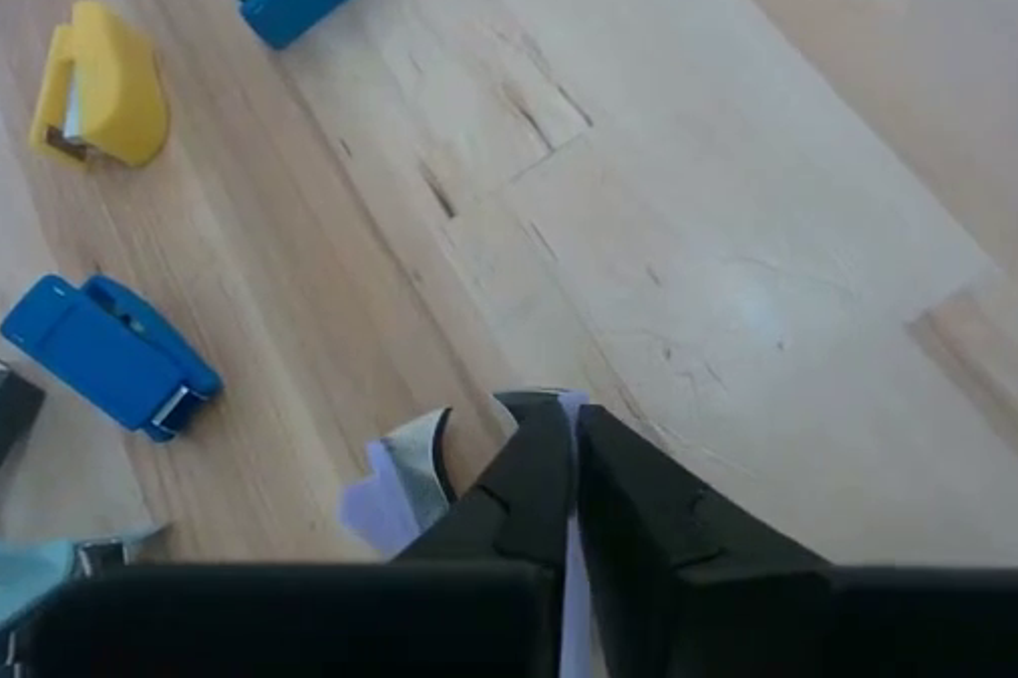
Measured across, the blue mini stapler @ (91,328) comes to 24 millimeters.
The blue mini stapler @ (91,328) lies at roughly 134 millimeters from the camera.
